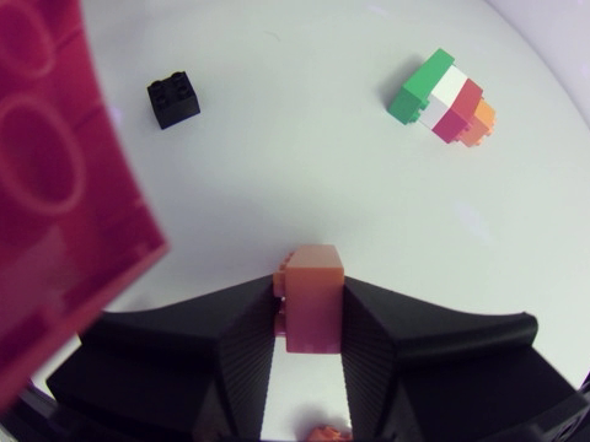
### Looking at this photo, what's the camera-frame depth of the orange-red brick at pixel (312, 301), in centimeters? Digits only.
10.8

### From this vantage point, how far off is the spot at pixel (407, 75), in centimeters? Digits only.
22.2

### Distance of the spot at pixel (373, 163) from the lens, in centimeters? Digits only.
18.5

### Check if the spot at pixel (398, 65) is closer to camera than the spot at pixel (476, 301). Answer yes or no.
no

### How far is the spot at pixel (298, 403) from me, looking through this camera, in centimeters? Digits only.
13.3

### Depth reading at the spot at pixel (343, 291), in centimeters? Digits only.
10.6

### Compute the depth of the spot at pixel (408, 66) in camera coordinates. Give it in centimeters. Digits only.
22.7

